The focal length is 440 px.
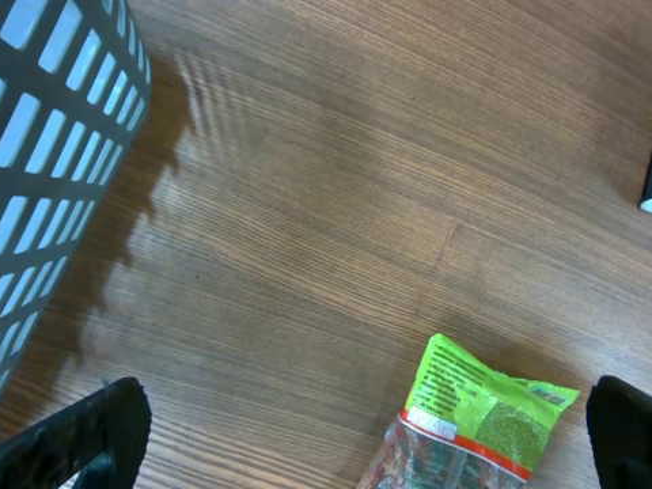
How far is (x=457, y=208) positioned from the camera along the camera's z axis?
1.125 feet

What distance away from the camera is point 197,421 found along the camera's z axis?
0.33 m

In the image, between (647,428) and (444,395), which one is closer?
(647,428)

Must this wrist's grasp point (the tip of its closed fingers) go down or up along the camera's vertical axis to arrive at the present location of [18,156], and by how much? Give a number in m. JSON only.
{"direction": "up", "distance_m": 0.068}

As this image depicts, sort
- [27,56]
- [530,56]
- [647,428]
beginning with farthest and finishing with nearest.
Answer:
[530,56] → [27,56] → [647,428]

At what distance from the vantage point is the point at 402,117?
33.6 centimetres

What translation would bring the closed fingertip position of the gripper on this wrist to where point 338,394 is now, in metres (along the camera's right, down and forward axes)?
(0.002, 0.081, 0.244)

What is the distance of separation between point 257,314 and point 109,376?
10.9cm

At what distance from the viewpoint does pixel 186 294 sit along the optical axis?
325 mm

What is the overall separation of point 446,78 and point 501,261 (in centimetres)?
15.3

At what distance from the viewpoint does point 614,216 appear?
35.8cm

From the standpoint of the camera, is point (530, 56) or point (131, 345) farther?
point (530, 56)

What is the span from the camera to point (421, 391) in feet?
1.07

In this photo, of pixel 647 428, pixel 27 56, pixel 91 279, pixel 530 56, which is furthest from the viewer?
pixel 530 56

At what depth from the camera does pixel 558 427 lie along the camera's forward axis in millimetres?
361

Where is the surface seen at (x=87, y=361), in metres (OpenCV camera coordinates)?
(-0.163, 0.081, 0.320)

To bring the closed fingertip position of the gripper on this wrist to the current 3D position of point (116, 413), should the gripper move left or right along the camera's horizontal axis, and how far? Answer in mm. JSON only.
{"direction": "left", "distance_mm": 49}

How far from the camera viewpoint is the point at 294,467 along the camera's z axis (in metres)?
0.34

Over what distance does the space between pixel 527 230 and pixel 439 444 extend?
18.4 centimetres

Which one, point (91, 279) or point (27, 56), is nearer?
point (27, 56)

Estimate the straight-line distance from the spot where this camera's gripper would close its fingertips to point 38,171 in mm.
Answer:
185

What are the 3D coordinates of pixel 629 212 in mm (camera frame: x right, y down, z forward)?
(266, -28, 360)

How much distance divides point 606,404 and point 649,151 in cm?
37.7

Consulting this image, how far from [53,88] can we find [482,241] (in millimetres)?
290

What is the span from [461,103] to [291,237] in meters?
0.17

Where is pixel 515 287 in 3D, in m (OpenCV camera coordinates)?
(0.157, 0.035, 0.351)

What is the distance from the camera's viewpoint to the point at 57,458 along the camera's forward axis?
2.90 inches
